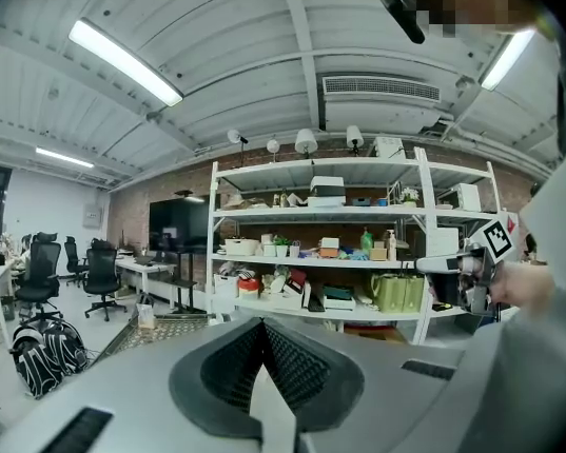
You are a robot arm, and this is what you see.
**Distance of pixel <332, 191> from the lens? [m]**
Seen from the camera, pixel <332, 191> lies at a depth of 1.35 m.

**Distance of pixel <125, 191> from the lens? [m]**
Seen from the camera, pixel <125, 191> lies at a depth of 2.97 m.

**Distance of pixel <121, 302> from the lens? [m]**
Seen from the camera, pixel <121, 302> lies at a depth of 1.76 m.

